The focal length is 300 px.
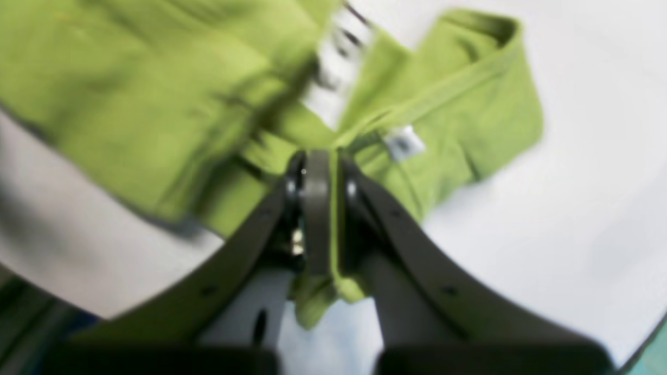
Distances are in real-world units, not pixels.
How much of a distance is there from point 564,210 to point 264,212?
0.249 meters

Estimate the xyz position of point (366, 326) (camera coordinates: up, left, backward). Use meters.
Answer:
(-0.111, -0.027, -0.235)

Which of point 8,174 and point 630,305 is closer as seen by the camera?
point 8,174

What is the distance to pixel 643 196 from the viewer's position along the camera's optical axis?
24.1 cm

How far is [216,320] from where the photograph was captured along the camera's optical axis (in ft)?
0.169

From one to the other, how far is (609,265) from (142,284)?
1.229 ft

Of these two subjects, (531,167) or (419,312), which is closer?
(419,312)

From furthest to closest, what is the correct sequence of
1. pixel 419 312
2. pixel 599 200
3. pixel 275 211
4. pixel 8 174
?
pixel 599 200 > pixel 8 174 > pixel 275 211 > pixel 419 312

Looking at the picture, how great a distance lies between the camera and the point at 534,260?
0.797ft

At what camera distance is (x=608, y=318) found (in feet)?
0.925

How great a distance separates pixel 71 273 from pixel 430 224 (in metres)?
0.239

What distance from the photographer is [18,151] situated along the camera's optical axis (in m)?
0.158

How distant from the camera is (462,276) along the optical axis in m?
0.063

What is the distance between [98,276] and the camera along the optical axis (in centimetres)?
18.7

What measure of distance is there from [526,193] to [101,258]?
0.294 metres

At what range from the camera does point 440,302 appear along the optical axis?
55 millimetres

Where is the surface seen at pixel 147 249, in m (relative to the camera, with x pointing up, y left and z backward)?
(-0.039, 0.118, -0.187)
